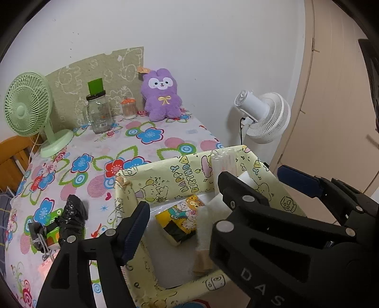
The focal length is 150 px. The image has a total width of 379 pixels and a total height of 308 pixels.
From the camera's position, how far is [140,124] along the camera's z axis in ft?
1.54

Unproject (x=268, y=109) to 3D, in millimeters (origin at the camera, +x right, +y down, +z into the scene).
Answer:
(367, -267, 590)

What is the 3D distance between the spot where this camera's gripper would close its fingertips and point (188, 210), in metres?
0.08

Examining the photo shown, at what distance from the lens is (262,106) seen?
58.4cm

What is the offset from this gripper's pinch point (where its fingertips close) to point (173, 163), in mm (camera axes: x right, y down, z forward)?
(-21, -38, 54)

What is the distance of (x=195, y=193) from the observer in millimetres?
232

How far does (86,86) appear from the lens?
40.2 centimetres

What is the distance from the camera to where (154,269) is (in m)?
0.16

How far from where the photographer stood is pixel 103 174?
291 millimetres

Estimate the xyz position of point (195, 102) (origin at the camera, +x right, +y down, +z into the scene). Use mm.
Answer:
(18, -301, 657)

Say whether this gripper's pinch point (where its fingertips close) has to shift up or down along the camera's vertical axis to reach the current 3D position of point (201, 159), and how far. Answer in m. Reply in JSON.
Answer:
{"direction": "up", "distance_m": 0.042}

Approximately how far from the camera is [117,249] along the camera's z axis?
6.4 cm

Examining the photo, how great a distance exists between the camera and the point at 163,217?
0.626 ft

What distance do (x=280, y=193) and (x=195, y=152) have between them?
0.782ft

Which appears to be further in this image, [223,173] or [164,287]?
[164,287]

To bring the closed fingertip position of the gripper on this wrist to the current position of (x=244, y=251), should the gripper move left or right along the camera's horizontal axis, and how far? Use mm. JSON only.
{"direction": "right", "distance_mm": 20}

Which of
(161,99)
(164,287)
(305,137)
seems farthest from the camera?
(305,137)

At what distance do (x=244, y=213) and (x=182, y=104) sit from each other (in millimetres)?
653

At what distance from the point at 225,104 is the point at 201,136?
41.7 centimetres

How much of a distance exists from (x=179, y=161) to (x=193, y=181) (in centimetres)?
4.5

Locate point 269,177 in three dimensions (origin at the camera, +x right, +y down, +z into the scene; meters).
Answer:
(0.106, 0.016, 0.175)

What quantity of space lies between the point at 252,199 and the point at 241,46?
30.98 inches

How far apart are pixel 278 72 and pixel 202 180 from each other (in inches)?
37.79

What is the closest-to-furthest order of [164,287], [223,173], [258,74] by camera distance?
[223,173]
[164,287]
[258,74]

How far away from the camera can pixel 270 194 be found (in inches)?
6.82

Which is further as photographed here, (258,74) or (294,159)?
(294,159)

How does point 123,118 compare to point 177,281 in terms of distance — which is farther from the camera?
point 123,118
